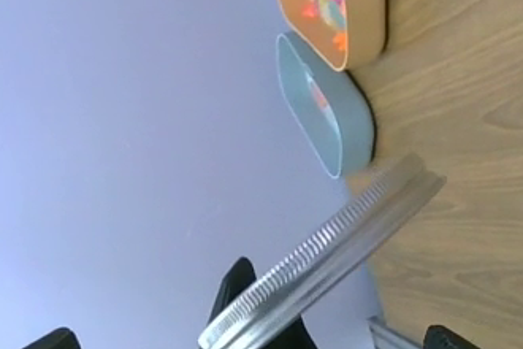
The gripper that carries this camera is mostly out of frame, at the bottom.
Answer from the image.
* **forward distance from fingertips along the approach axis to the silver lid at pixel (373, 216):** 2 cm
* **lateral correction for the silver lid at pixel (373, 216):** right
